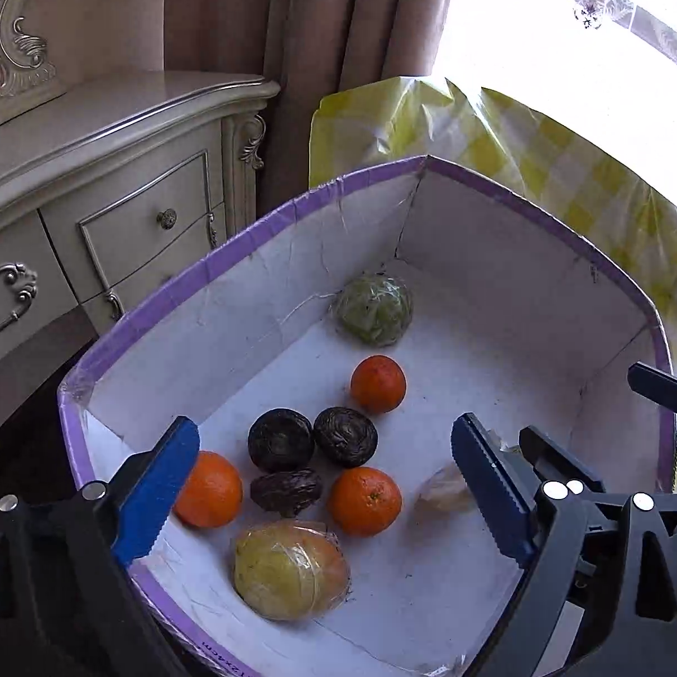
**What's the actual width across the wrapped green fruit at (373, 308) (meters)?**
0.060 m

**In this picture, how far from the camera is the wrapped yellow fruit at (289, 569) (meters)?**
0.132 m

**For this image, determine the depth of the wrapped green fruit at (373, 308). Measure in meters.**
0.256 m

